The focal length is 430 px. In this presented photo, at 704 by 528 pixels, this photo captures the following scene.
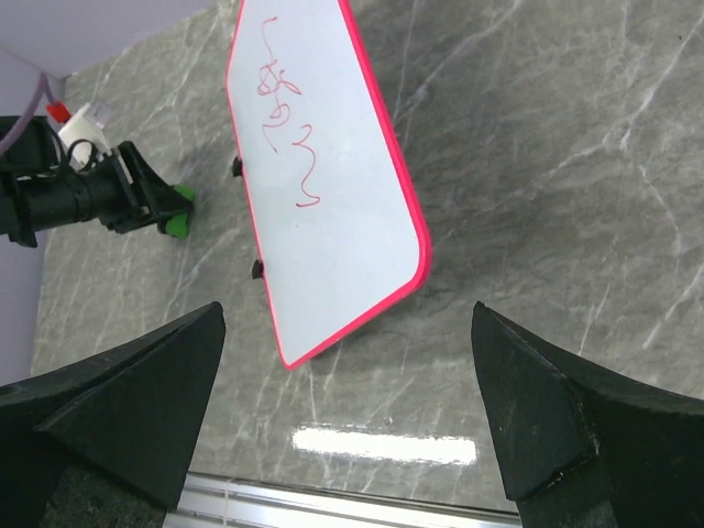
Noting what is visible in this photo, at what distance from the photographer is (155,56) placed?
738 mm

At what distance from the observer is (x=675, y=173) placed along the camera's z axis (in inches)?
14.41

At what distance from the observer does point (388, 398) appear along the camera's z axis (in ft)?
1.464

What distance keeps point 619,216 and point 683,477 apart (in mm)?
382

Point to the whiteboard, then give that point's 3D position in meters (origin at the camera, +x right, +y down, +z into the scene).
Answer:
(330,209), at (-0.024, -0.042, 0.344)

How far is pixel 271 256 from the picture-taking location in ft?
1.591

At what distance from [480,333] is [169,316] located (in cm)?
57.0

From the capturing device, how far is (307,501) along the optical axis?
467mm

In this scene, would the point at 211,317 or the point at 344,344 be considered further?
the point at 344,344

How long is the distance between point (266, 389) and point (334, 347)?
10.7cm

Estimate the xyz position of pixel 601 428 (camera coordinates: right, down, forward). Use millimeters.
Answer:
(38, 26, 67)

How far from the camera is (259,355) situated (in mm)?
530

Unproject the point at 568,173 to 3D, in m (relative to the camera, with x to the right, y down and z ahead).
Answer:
(0.196, -0.084, 0.405)

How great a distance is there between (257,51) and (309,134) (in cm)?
17.3

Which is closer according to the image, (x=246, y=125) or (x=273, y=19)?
(x=273, y=19)

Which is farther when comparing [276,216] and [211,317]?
[276,216]

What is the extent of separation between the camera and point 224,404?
54.1 centimetres

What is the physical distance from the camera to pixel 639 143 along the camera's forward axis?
0.383m
